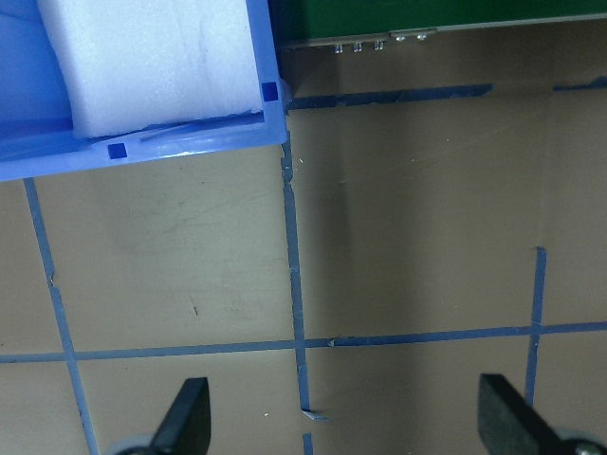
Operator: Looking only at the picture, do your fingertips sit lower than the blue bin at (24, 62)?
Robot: Yes.
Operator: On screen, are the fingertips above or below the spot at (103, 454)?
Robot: Above.
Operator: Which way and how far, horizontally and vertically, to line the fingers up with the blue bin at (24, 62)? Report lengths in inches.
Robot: 8.7 inches left and 6.3 inches up.
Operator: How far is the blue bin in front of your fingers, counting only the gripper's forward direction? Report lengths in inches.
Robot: About 7.0 inches.
